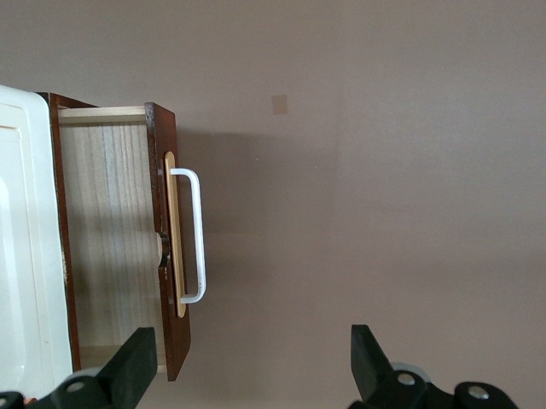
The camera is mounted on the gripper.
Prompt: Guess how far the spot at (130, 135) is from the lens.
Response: ~0.393m

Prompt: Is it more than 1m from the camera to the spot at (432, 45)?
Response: No

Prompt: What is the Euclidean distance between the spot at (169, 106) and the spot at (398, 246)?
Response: ~0.443m

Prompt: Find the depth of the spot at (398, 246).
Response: ~0.557m

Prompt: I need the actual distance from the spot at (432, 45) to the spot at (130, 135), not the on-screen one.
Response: ~0.462m

